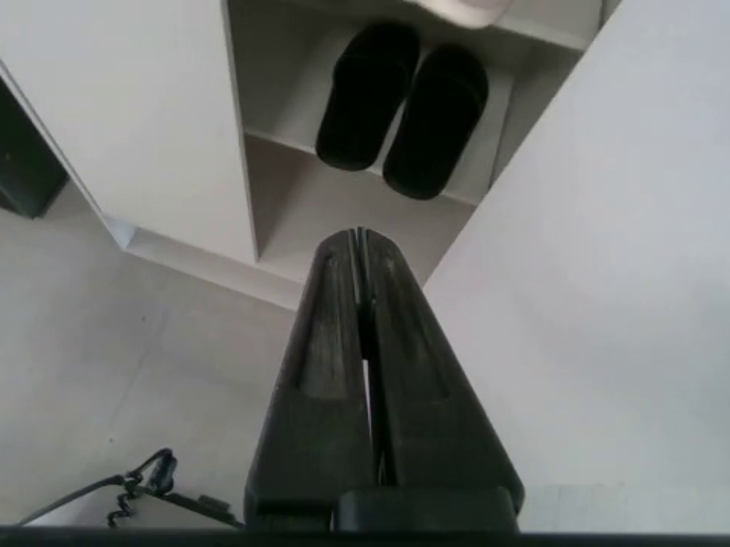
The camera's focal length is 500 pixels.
[request] Which one's further back, the surface at column 425, row 143 or the surface at column 184, row 268?
[reply] the surface at column 184, row 268
[request] What's the depth of the surface at column 323, row 210 in this frame, in millimetres? A rough figure will do.
[reply] 868 mm
[request] The surface at column 44, row 224 — depth, in millimetres? A rough figure will do.
[reply] 934 mm
[request] Tell me how far into the scene the surface at column 84, row 321 sits, measured from the camera. Use millimetres. A rough figure will do.
[reply] 892 mm
[request] What's the z-distance of the surface at column 201, row 483 from the camera, in millimetres? A rough figure will do.
[reply] 838 mm
[request] Report the depth value at the surface at column 120, row 327. Use millimetres. A rough figure will do.
[reply] 898 mm
